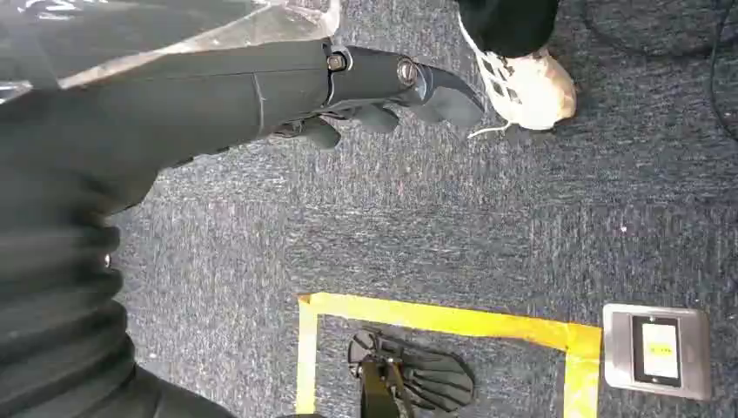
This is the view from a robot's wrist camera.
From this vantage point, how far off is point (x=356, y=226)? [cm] Roughly 76.1 centimeters.
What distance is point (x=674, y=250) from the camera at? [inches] Roughly 20.7 inches.
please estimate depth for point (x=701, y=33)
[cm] Roughly 51.6 centimeters.
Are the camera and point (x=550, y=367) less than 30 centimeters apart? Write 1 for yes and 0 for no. 0
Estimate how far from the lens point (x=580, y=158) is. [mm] Roughly 580 millimeters.
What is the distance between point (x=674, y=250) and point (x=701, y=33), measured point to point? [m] Roughly 0.301 meters.
